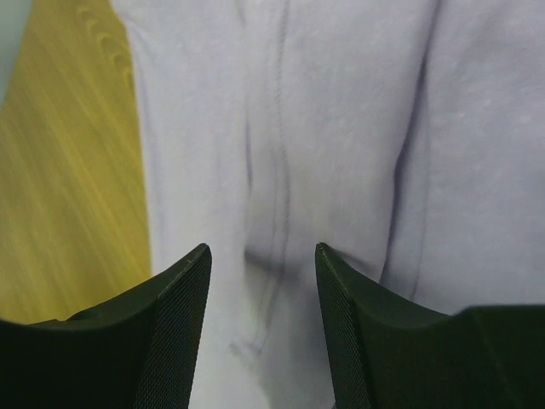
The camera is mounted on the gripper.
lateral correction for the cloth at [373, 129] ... right
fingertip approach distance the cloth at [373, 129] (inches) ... 1.2
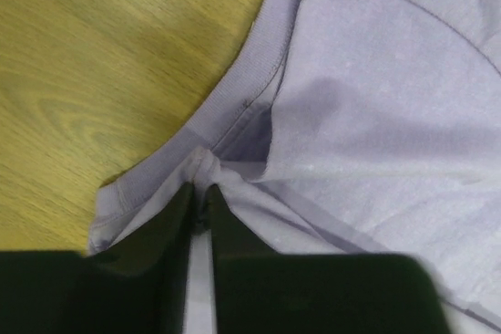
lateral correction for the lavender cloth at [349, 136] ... right
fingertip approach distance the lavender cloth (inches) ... 1.0
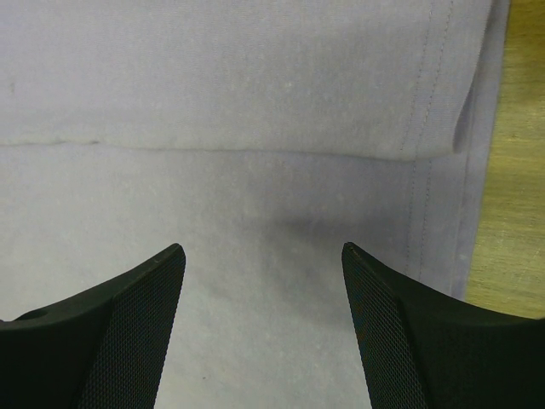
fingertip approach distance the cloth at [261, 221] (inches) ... 1.1
